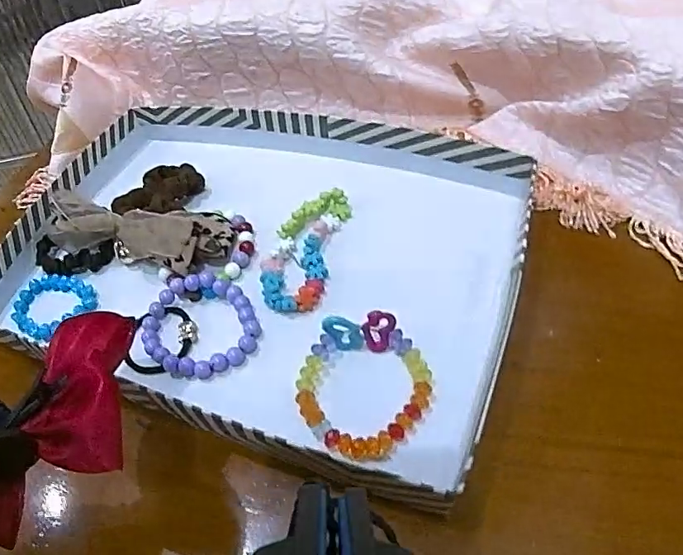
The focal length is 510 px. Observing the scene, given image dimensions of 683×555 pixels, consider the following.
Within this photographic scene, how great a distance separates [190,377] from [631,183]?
0.33m

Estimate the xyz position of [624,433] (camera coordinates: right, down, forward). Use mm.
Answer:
(145, 73, 219)

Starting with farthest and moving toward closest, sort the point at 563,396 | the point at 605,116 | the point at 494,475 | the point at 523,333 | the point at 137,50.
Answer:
the point at 137,50 > the point at 605,116 > the point at 523,333 > the point at 563,396 > the point at 494,475

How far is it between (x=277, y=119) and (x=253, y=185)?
0.06 metres

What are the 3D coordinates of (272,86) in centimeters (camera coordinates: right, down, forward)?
(-5.7, -16.5, 40.8)

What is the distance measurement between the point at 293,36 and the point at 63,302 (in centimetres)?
25.6

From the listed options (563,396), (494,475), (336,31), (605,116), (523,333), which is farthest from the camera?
(336,31)

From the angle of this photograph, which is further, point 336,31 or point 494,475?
point 336,31

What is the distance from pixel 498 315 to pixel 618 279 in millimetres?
94

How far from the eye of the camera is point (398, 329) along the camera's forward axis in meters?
0.25

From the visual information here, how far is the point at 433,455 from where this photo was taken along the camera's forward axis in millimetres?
220

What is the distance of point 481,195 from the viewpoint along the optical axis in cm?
33.5

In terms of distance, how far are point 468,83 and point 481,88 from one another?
0.037 feet

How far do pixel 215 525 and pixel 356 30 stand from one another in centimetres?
35.2

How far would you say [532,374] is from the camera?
247 millimetres

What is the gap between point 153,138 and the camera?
0.42 meters

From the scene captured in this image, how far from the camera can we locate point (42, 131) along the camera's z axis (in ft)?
2.96

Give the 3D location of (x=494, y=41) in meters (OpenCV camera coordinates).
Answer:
(0.111, -0.178, 0.334)

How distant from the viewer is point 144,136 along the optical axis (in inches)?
16.45

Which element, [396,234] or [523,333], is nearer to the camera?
[523,333]

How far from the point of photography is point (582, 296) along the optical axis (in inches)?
11.04

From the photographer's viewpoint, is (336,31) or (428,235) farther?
(336,31)

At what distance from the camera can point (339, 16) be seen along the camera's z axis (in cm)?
35.5
